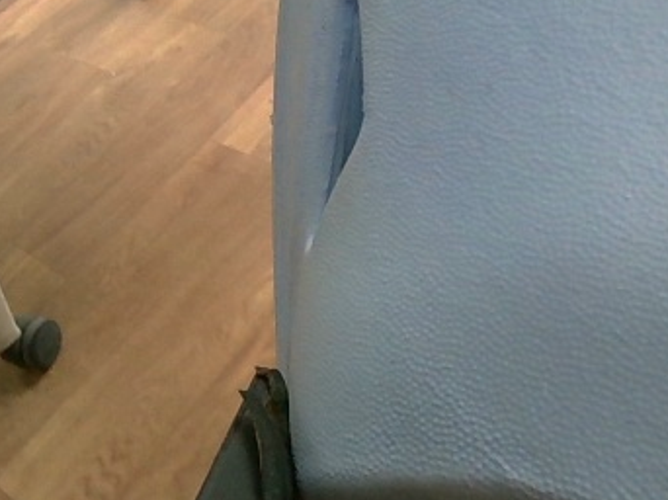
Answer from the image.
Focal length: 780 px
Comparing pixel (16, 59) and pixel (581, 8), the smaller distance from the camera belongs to pixel (581, 8).
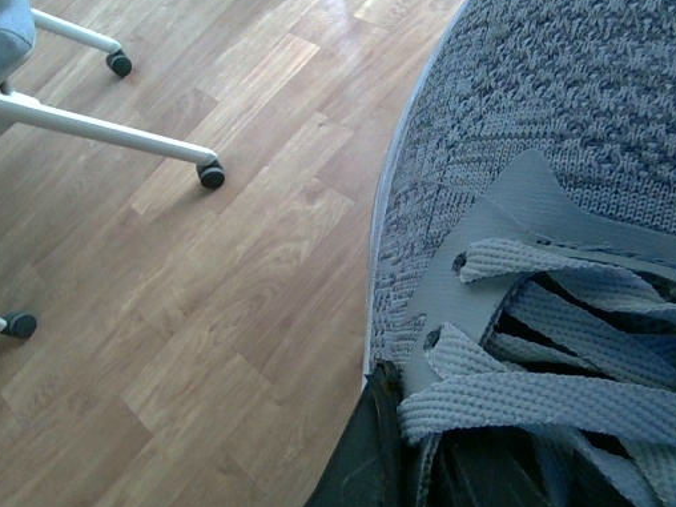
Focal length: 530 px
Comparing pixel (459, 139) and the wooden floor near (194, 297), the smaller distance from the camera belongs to pixel (459, 139).
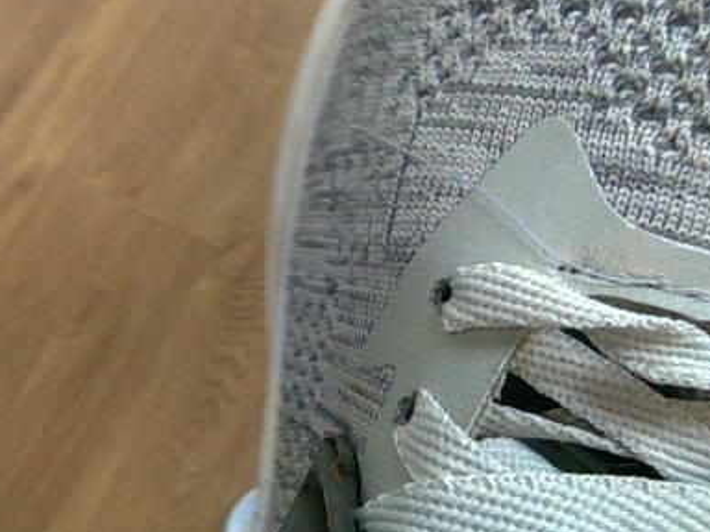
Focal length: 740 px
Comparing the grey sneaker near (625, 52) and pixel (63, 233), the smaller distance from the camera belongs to the grey sneaker near (625, 52).
